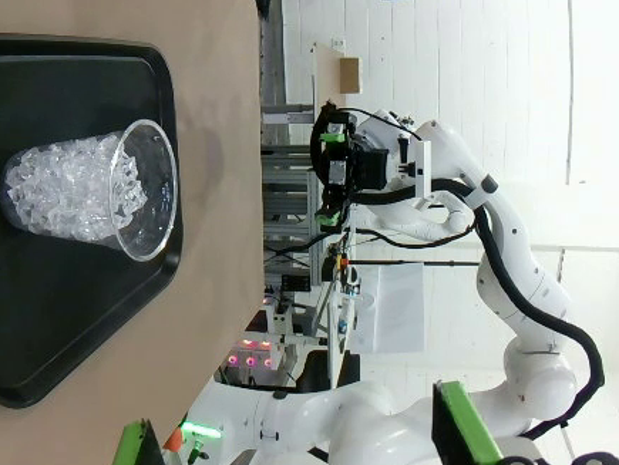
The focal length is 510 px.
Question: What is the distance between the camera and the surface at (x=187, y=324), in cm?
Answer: It's about 66.5cm away.

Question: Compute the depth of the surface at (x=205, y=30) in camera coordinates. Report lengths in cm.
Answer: The depth is 63.7cm.

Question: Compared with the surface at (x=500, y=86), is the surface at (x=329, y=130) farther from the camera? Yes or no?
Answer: no

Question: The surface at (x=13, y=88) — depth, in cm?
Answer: Its depth is about 31.8cm.

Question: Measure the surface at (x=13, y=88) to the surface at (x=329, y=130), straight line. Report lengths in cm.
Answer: They're about 37.9cm apart.

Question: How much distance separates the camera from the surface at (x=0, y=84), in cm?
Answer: Close to 30.3cm.

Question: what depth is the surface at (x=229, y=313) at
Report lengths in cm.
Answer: Estimated at 84.6cm.

